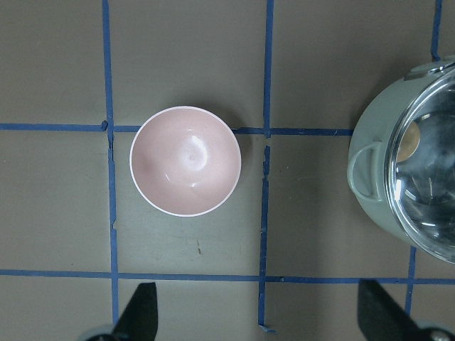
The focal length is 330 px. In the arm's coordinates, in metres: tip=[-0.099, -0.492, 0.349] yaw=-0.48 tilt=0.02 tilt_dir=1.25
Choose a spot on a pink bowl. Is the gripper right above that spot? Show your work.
Pink bowl: pixel (185, 161)
Where the gripper would land: (240, 188)
Error right in the picture: about -0.081 m
Error up in the picture: about 0.043 m
Picture right, in the arm's axes = (cos(yaw), sin(yaw)) = (cos(-0.48), sin(-0.48)) = (0.887, -0.462)
Picture up, in the arm's axes = (-sin(yaw), cos(yaw)) = (0.462, 0.887)
Move = error right * picture right + error up * picture up = -0.081 * (0.887, -0.462) + 0.043 * (0.462, 0.887) = (-0.052, 0.076) m
Target = tip + move = (-0.099, -0.492) + (-0.052, 0.076) = (-0.151, -0.416) m
Length of the move = sqrt((-0.052)^2 + 0.076^2) = 0.092 m
Lined up (within 0.02 m)? 0.092 >= 0.02, so no
